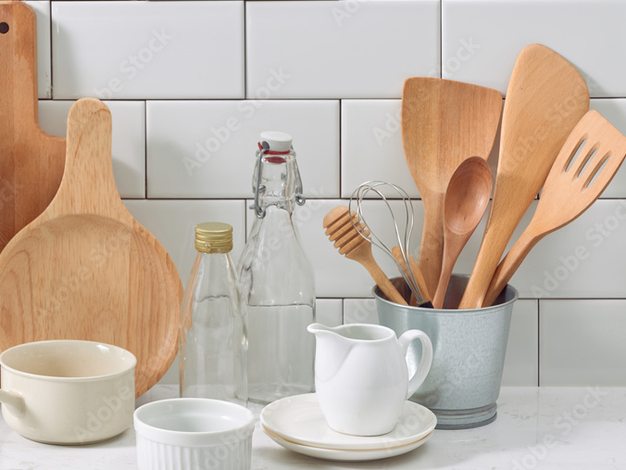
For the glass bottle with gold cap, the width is 2.1 inches.
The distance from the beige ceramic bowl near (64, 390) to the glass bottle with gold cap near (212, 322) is 5.9 inches.
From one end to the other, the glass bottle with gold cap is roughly 5.6 inches.
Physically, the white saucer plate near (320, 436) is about 5.0 inches in length.
